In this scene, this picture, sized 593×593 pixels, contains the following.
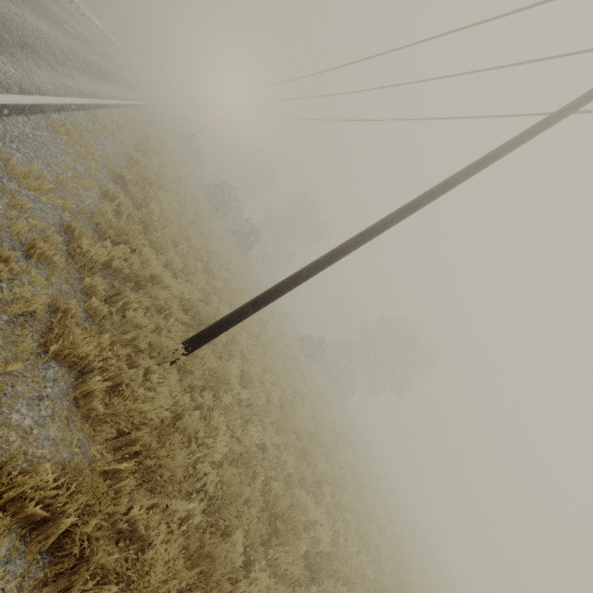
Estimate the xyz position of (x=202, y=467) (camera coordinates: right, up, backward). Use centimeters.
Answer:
(-147, -268, -465)

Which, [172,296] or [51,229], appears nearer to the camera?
[51,229]

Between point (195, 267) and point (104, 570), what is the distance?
9.72 m

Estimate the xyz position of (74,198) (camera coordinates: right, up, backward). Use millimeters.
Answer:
(-4701, 2071, -6281)

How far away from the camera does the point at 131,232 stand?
668 centimetres

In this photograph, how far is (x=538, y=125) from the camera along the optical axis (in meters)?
5.77

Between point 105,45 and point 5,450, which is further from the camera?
point 105,45

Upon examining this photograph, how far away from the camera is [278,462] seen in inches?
295

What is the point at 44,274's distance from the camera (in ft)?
13.9

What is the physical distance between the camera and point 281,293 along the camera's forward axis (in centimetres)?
574

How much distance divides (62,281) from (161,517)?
3.60 metres

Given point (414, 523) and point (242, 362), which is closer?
point (242, 362)

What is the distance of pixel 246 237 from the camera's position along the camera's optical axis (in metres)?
30.6

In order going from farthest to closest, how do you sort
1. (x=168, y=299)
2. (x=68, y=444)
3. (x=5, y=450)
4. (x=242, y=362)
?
(x=242, y=362) > (x=168, y=299) > (x=68, y=444) > (x=5, y=450)

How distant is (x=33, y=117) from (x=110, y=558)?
8.68m

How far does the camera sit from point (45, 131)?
6902mm

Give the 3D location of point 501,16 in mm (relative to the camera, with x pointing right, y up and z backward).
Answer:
(5529, 7551, -7988)

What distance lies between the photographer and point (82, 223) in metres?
6.00

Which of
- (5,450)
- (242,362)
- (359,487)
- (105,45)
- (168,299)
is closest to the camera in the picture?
(5,450)

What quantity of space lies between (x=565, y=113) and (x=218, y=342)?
365 inches

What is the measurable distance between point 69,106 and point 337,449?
59.1ft

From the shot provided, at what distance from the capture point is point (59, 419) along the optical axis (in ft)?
10.5
